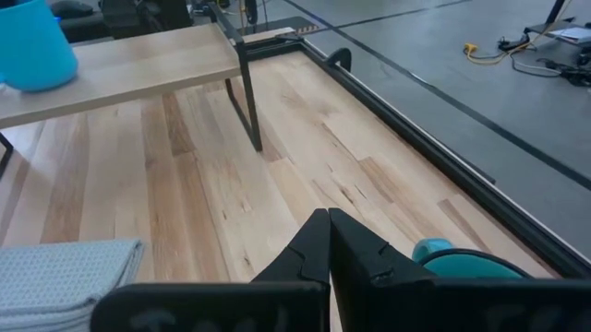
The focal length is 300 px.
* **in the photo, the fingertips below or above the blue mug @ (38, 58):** below
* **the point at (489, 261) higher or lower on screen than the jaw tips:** lower
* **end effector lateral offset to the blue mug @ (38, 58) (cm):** 30.9 to the left
